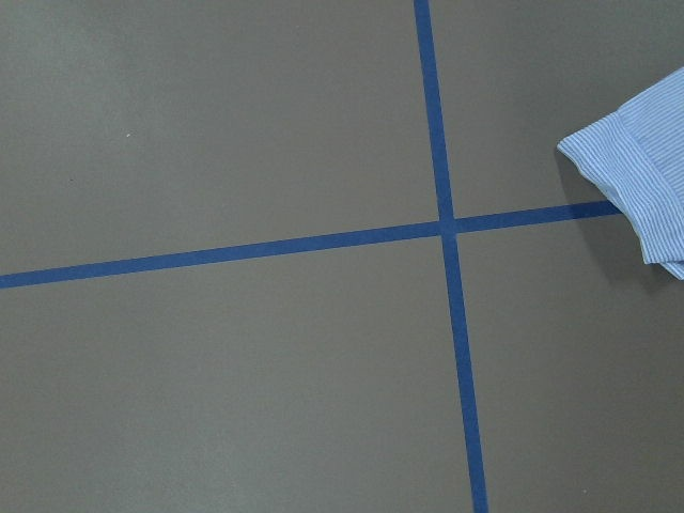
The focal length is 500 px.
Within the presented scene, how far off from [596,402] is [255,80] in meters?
0.317

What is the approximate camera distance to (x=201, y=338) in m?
0.355

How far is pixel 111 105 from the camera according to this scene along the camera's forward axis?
0.358 meters

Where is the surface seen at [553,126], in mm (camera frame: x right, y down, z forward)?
(139, -87, 327)

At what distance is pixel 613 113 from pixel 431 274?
0.509 feet

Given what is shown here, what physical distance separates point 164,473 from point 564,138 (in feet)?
1.188

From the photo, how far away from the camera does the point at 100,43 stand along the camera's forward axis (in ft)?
1.175

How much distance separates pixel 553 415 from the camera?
0.331m

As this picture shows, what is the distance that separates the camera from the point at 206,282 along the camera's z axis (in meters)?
0.354

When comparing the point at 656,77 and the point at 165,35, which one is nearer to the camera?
the point at 656,77

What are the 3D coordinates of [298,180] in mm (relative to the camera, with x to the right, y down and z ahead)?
(-30, -55, 345)

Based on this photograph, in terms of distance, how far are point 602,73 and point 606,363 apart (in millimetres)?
190

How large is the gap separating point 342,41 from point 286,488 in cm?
31.5

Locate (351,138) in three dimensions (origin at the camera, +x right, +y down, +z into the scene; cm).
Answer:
(0.6, -8.3, 34.1)

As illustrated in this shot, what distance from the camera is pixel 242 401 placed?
1.160 feet

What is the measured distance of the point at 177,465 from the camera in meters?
0.360

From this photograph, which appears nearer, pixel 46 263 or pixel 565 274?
pixel 565 274

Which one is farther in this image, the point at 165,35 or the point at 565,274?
the point at 165,35

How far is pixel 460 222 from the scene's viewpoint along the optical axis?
0.334 m

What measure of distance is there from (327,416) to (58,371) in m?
0.203

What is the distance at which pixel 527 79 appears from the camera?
32.8cm
